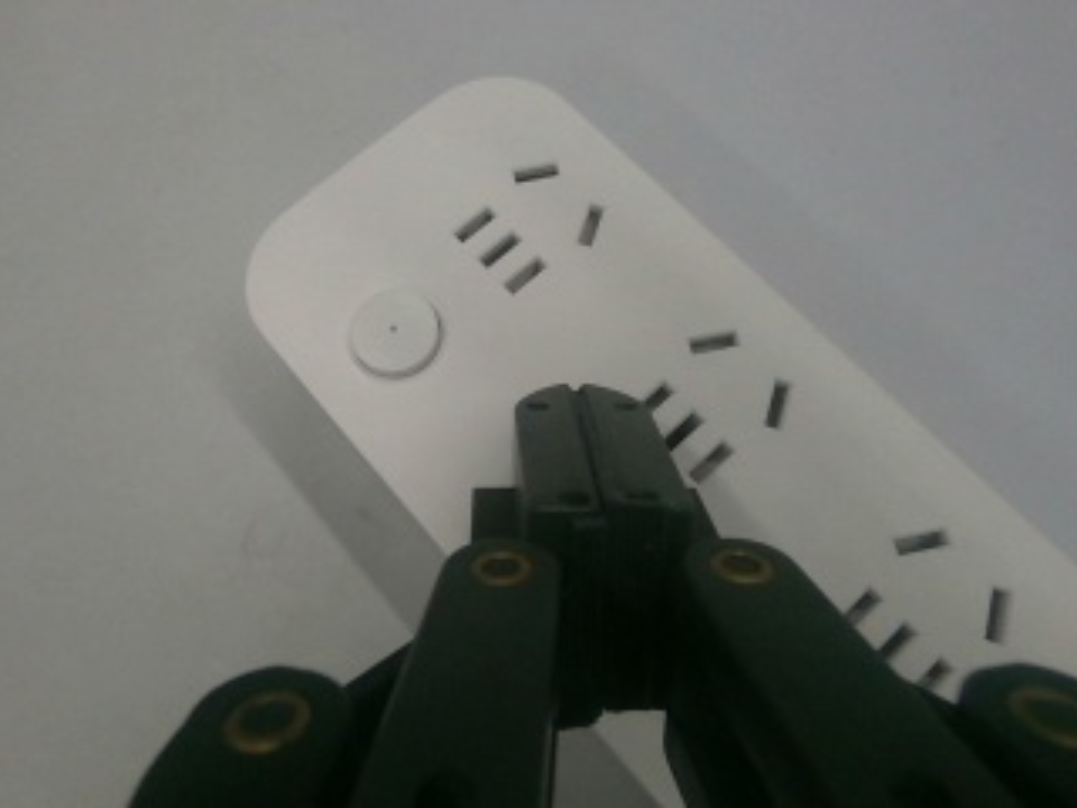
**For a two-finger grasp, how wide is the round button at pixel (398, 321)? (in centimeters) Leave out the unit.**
1.4

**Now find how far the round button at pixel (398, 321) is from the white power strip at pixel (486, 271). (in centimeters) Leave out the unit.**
1.7

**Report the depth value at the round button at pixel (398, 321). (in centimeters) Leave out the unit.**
11.6

